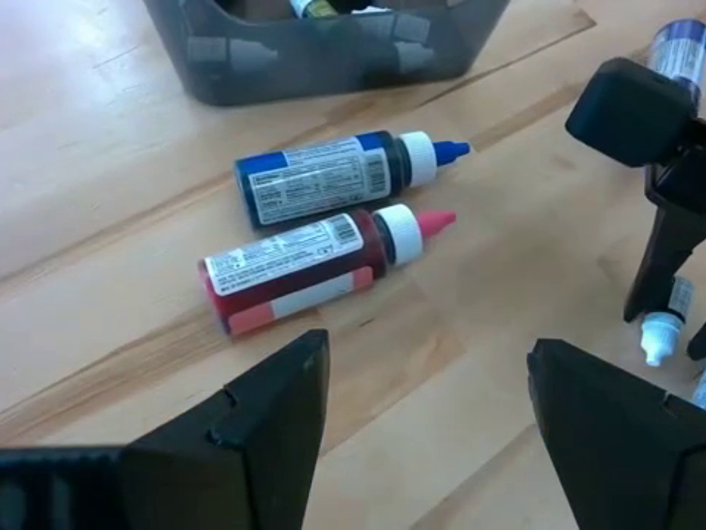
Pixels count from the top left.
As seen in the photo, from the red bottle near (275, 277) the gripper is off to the right.
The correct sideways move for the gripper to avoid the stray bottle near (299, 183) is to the right.
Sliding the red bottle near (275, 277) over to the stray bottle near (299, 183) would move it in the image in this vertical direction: up.
